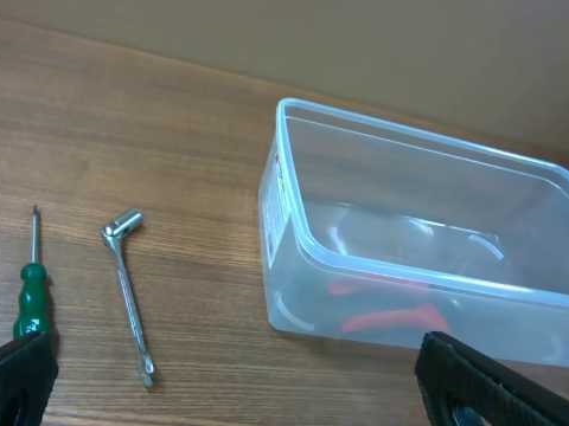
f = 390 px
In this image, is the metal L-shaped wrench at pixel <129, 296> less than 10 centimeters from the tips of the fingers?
No
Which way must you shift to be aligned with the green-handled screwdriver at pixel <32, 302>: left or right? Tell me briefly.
Left!
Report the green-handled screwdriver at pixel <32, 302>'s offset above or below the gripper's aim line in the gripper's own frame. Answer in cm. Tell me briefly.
It's 7.8 centimeters down.
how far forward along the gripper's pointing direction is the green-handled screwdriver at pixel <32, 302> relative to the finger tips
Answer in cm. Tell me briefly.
Around 11.4 centimeters to go.
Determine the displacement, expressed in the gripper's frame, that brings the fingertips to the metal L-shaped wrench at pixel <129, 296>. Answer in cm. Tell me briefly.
It's 7.5 centimeters left, 9.6 centimeters down and 14.3 centimeters forward.
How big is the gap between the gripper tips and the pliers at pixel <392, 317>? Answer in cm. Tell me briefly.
I estimate 19.5 centimeters.
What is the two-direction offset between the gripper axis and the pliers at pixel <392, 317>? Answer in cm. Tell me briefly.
It's 10.4 centimeters right and 10.3 centimeters down.
